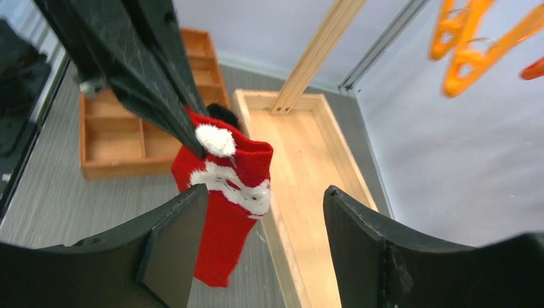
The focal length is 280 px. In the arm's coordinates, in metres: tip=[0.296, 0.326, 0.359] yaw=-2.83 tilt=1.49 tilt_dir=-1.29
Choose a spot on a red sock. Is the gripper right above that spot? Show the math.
Red sock: at (233, 170)
Where the gripper would land: (171, 291)
Gap right in the picture ≈ -0.012 m, ignoring height (the point only appears right of the landing spot because of the viewpoint)
Gap up in the picture ≈ 0.023 m
Picture right, in the arm's axes = (cos(yaw), sin(yaw)) = (cos(-2.83), sin(-2.83)) = (-0.952, -0.307)
Picture up, in the arm's axes = (-sin(yaw), cos(yaw)) = (0.307, -0.952)
Move = gap right * picture right + gap up * picture up = -0.012 * (-0.952, -0.307) + 0.023 * (0.307, -0.952) = (0.018, -0.018) m
Target = tip + move = (0.296, 0.326) + (0.018, -0.018) = (0.314, 0.308) m
Distance to move = sqrt(0.018^2 + (-0.018)^2) = 0.025 m
Lined up (within 0.02 m)? 0.025 >= 0.02, so no
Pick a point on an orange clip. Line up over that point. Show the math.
Orange clip: at (476, 59)
Where the gripper would land: (171, 291)
Gap right in the picture ≈ 0.095 m
Gap up in the picture ≈ 0.063 m
Picture right, in the arm's axes = (cos(yaw), sin(yaw)) = (cos(-2.83), sin(-2.83)) = (-0.952, -0.307)
Picture up, in the arm's axes = (-sin(yaw), cos(yaw)) = (0.307, -0.952)
Move = gap right * picture right + gap up * picture up = 0.095 * (-0.952, -0.307) + 0.063 * (0.307, -0.952) = (-0.071, -0.089) m
Target = tip + move = (0.296, 0.326) + (-0.071, -0.089) = (0.225, 0.237) m
Distance to move = sqrt((-0.071)^2 + (-0.089)^2) = 0.114 m
Lined up to begin with (within 0.02 m)? 0.114 >= 0.02, so no
